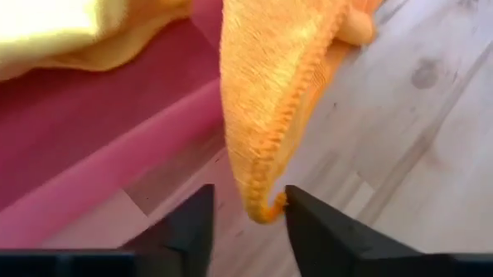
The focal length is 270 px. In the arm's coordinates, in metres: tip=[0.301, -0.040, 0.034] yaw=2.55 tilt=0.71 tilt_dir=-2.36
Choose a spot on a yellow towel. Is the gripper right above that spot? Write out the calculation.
Yellow towel: pixel (24, 34)
Going straight down, the gripper lands at: (233, 212)
Error right in the image ≈ -0.105 m
Error up in the image ≈ 0.073 m
Image right, in the arm's axes = (cos(yaw), sin(yaw)) = (cos(2.55), sin(2.55)) = (-0.830, 0.558)
Image up, in the arm's axes = (-sin(yaw), cos(yaw)) = (-0.558, -0.830)
Move = error right × image right + error up × image up = -0.105 × (-0.830, 0.558) + 0.073 × (-0.558, -0.830) = (0.046, -0.119) m
New position = tip + move = (0.301, -0.040) + (0.046, -0.119) = (0.347, -0.159) m
Distance to move = √(0.046² + (-0.119)²) = 0.128 m
Lined up (within 0.02 m)? 0.128 ≥ 0.02, so no
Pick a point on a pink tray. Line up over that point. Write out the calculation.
Pink tray: pixel (70, 129)
Going straight down, the gripper lands at: (233, 212)
Error right in the image ≈ -0.096 m
Error up in the image ≈ 0.045 m
Image right, in the arm's axes = (cos(yaw), sin(yaw)) = (cos(2.55), sin(2.55)) = (-0.830, 0.558)
Image up, in the arm's axes = (-sin(yaw), cos(yaw)) = (-0.558, -0.830)
Move = error right × image right + error up × image up = -0.096 × (-0.830, 0.558) + 0.045 × (-0.558, -0.830) = (0.055, -0.091) m
New position = tip + move = (0.301, -0.040) + (0.055, -0.091) = (0.356, -0.131) m
Distance to move = √(0.055² + (-0.091)²) = 0.106 m
Lined up before moving (within 0.02 m)? 0.106 ≥ 0.02, so no
